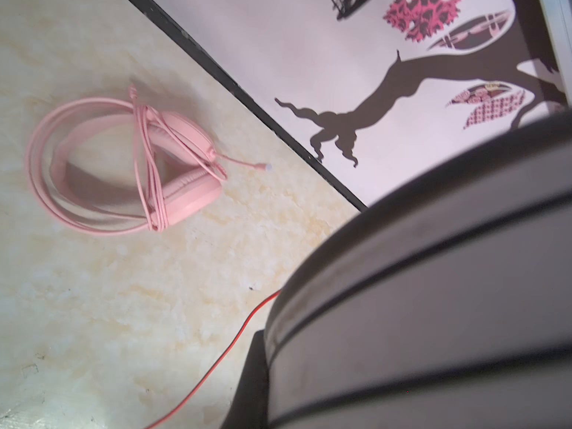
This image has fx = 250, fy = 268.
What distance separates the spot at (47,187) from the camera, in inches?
The camera is 11.8 inches from the spot at (47,187).
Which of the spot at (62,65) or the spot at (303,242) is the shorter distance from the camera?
The spot at (62,65) sits closer.
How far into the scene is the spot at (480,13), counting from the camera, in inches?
Its depth is about 11.6 inches.
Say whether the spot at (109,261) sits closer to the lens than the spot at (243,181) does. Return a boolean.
True
